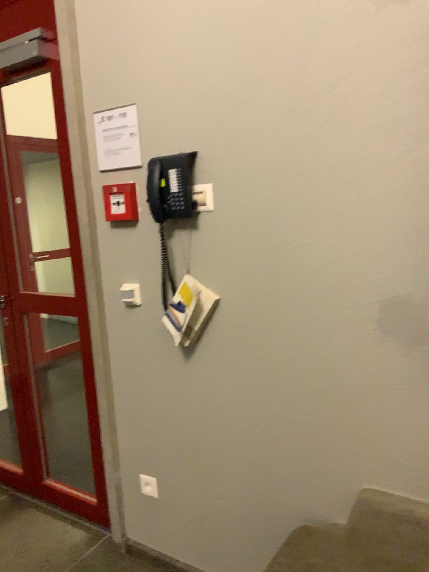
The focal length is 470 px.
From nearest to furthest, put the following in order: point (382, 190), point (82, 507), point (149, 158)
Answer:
point (382, 190)
point (149, 158)
point (82, 507)

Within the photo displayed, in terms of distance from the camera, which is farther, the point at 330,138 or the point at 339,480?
the point at 339,480

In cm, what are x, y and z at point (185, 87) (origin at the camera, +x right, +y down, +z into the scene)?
(-9, -63, 154)

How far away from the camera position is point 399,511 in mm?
1327

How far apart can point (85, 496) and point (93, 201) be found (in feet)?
4.75

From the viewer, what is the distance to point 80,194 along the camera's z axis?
185 cm

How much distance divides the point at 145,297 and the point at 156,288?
0.07 m

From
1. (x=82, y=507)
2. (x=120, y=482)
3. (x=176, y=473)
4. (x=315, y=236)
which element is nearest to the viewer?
(x=315, y=236)

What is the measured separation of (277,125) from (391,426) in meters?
0.93

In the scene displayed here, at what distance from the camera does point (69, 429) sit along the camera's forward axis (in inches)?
93.5

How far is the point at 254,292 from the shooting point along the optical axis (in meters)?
1.52

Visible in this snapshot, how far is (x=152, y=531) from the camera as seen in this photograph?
1970 mm

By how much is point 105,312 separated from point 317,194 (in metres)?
0.99

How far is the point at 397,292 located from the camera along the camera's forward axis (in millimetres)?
1276

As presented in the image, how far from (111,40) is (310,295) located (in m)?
1.13

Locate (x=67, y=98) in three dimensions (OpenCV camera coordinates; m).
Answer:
(-0.57, -0.71, 1.85)

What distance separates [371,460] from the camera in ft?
4.57

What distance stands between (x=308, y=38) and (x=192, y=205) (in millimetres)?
599

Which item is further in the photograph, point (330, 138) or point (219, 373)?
point (219, 373)

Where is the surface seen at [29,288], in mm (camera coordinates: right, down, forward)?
(-908, 42, 2328)

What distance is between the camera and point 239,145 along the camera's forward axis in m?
1.47

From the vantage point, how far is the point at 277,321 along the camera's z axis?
4.89ft

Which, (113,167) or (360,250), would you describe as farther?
(113,167)
